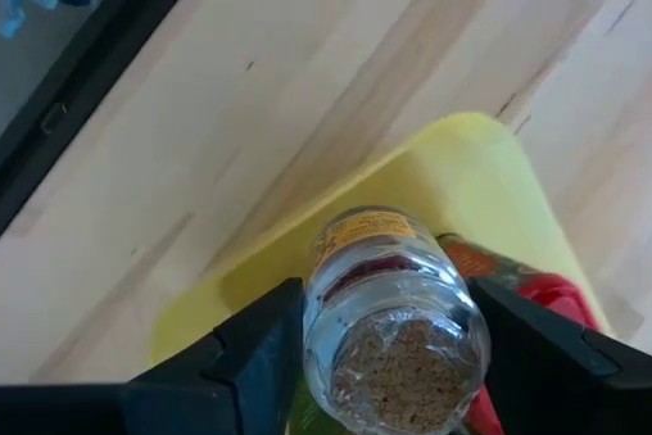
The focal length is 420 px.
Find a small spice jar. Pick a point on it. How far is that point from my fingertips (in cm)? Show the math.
Where the fingertips would meet: at (394, 298), depth ~ 10.9 cm
Small spice jar: at (395, 331), depth ~ 7.6 cm
Ahead = object depth - fingertip depth = 7.6 - 10.9 = -3.3 cm
Right of the fingertips ~ -0.3 cm
Down from the fingertips ~ 0.1 cm
Total distance = sqrt(ahead**2 + right**2 + down**2) = sqrt((-3.3)**2 + (-0.3)**2 + 0.1**2) = 3.3 cm
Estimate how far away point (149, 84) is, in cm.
16.5
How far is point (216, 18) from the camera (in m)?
0.17
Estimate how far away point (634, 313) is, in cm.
22.4
